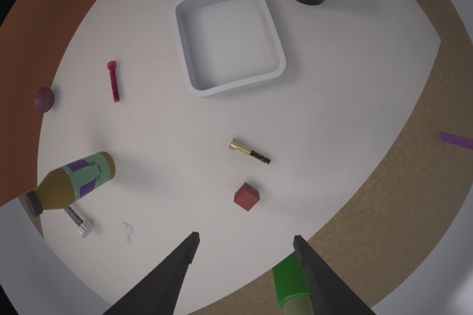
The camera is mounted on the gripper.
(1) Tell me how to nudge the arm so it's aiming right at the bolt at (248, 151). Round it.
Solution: 0 centimetres to the right; 7 centimetres up.
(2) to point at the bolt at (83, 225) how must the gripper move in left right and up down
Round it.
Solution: 35 centimetres to the left; 8 centimetres down.
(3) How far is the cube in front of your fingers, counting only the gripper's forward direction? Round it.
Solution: 7 centimetres.
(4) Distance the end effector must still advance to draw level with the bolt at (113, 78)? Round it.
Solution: 7 centimetres.
